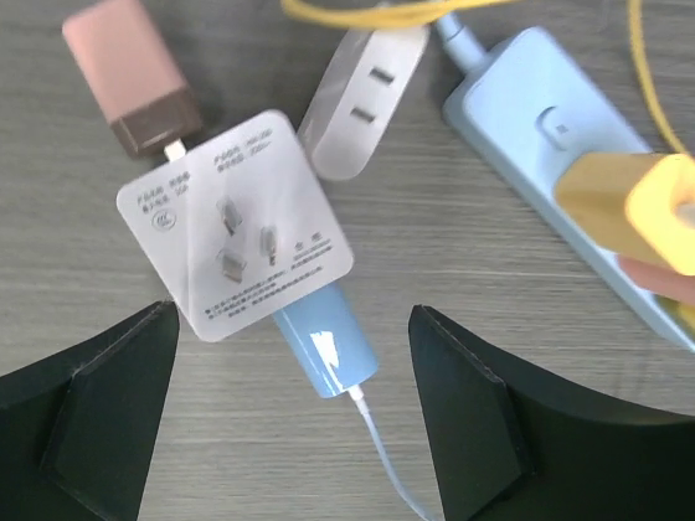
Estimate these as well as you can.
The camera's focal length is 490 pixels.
Width of the light blue plug please. I need it in mm.
Answer:
25 millimetres.
Let's figure out how wide the white adapter cube located at <232, 221> is. I need it in mm.
Answer:
58 millimetres.
